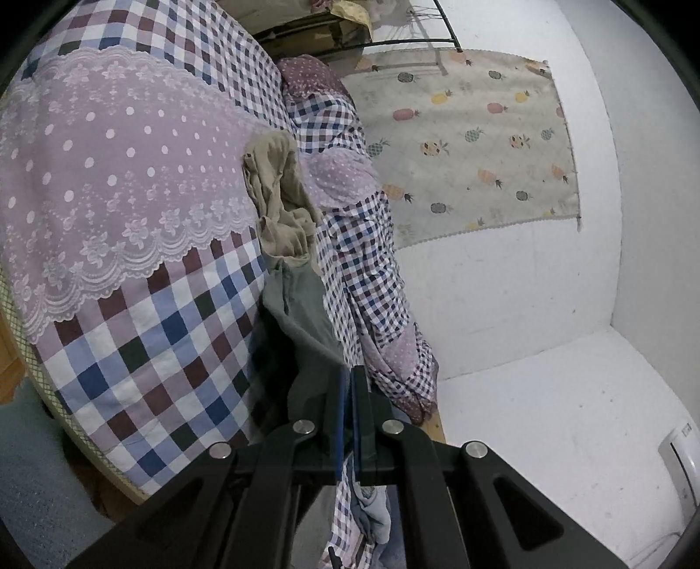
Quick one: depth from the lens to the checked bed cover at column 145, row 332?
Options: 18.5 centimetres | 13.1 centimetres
18.5 centimetres
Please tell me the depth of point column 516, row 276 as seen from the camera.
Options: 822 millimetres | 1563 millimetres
1563 millimetres
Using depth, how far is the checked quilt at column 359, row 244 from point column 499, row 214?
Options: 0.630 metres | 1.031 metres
1.031 metres
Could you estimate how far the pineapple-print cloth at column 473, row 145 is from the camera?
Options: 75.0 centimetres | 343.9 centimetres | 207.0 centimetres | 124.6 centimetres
124.6 centimetres
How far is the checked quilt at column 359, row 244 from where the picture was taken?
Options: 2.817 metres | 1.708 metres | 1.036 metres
1.036 metres
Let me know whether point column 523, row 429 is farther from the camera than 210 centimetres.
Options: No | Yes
No
